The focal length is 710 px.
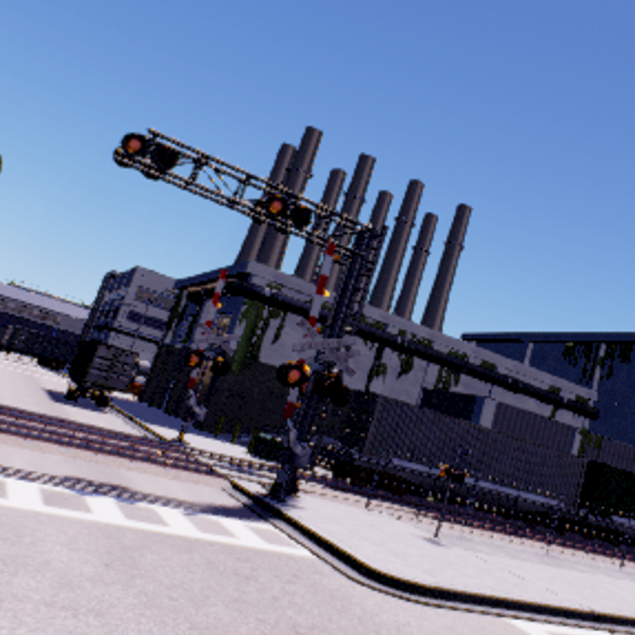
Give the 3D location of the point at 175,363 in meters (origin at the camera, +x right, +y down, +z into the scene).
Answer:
(-10.22, 3.70, 59.81)

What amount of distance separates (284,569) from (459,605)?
3349 millimetres

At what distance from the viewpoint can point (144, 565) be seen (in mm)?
11446

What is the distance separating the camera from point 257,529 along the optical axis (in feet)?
55.3

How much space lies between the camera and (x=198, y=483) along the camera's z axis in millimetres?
22192

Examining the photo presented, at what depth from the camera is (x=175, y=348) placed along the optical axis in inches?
2400

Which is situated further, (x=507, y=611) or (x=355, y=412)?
(x=355, y=412)

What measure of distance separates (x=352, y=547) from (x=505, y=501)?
18.8 meters

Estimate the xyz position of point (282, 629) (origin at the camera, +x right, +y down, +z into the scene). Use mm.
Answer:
(-321, 4058, 9712)

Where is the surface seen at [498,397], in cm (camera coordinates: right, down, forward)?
(1432, 632, 5320)

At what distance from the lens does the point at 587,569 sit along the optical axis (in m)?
25.1

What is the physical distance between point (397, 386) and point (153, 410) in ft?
58.2

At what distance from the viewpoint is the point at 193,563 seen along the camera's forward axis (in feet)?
40.3

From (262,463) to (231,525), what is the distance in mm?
14334

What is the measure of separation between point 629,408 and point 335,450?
32074 mm

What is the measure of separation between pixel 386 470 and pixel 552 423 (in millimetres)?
19746

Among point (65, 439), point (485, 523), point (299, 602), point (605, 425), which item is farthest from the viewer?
point (605, 425)

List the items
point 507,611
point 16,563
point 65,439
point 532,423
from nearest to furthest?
point 16,563 → point 507,611 → point 65,439 → point 532,423

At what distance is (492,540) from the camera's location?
1024 inches

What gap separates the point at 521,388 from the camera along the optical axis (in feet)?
173

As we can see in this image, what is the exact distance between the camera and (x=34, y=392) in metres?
44.4

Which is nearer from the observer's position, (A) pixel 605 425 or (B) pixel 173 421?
(B) pixel 173 421

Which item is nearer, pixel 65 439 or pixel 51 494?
pixel 51 494
